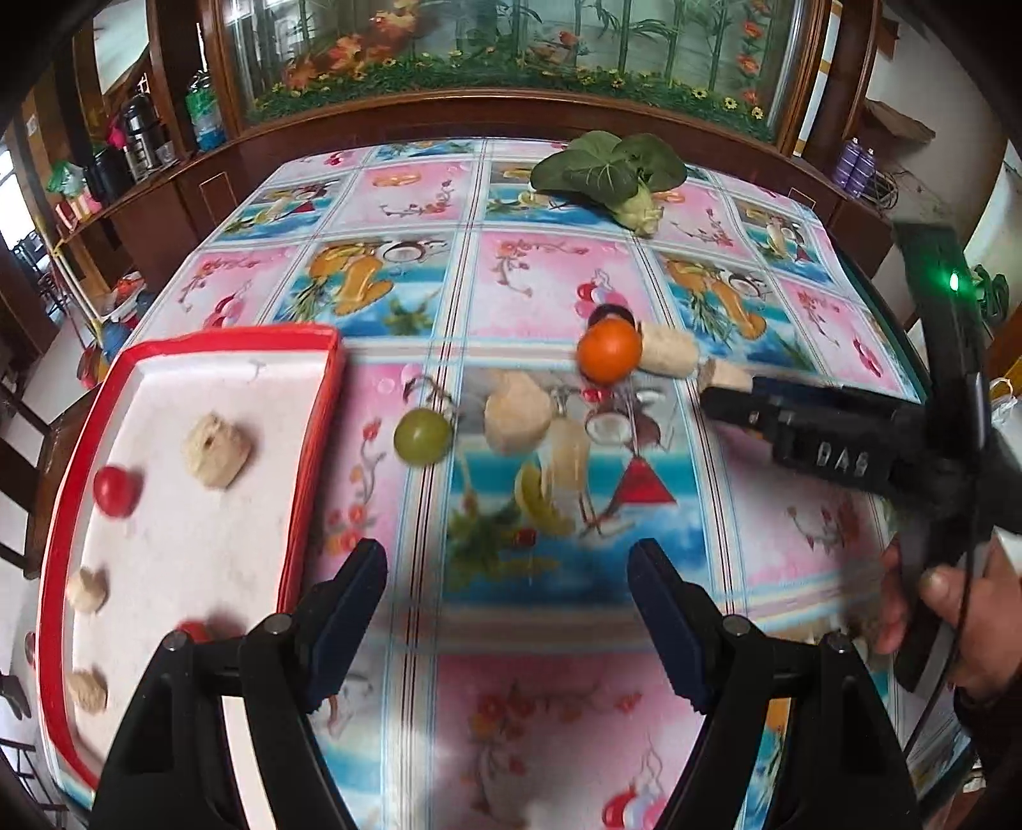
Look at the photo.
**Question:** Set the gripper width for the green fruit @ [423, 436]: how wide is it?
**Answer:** 26 millimetres

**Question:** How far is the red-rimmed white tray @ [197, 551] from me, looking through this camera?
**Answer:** 147 millimetres

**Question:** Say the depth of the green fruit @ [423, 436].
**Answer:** 168 millimetres

